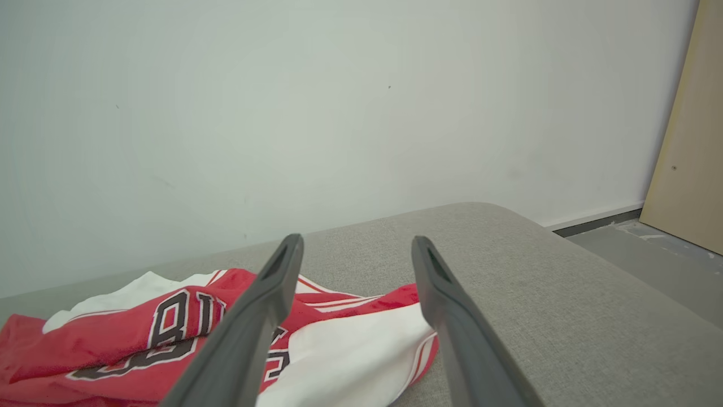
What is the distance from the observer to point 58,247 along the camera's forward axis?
0.580 meters

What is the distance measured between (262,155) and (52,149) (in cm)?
39.3

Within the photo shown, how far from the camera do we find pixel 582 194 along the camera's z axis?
2.640 feet

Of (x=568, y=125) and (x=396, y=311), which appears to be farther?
(x=568, y=125)

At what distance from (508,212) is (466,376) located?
423 millimetres

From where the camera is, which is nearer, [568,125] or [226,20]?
[226,20]

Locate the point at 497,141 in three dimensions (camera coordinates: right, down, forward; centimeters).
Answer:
(34.0, -15.1, 67.3)

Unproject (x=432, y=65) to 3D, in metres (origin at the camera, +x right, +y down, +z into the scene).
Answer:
(0.155, -0.284, 0.570)

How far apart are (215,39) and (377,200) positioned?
0.455 metres

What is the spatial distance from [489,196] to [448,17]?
0.438m

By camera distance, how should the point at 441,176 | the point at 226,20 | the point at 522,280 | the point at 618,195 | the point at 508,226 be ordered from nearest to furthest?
the point at 522,280 → the point at 508,226 → the point at 226,20 → the point at 441,176 → the point at 618,195

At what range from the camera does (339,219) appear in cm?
67.6

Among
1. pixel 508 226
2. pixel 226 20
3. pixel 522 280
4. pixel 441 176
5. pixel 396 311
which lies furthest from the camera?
pixel 441 176

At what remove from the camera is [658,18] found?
63.0 cm

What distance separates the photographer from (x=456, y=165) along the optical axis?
679 mm

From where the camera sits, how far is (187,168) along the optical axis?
1.856ft

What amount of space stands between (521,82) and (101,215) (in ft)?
3.149

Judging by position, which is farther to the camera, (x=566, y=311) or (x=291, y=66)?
(x=291, y=66)

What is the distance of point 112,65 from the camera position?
477mm

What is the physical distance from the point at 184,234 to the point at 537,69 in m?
0.879

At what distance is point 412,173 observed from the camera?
2.184ft

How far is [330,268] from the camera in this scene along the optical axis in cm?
33.0

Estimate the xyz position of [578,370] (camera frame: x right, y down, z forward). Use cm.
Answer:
(15.7, 11.9, 19.0)
